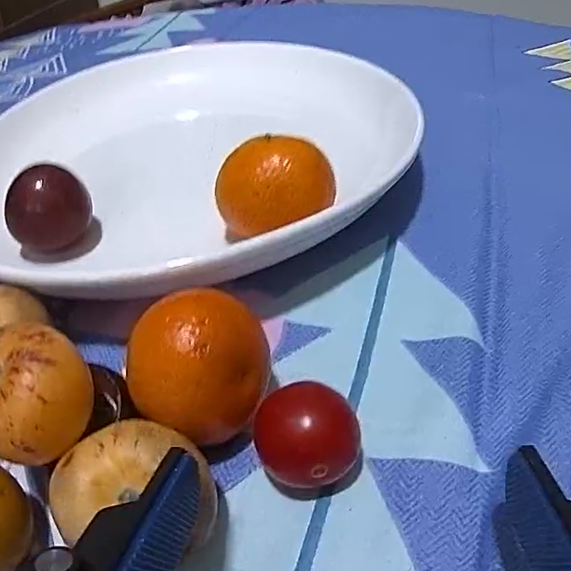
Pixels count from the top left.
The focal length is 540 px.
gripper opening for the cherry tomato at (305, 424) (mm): 29
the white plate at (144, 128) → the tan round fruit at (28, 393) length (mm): 242
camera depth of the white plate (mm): 307
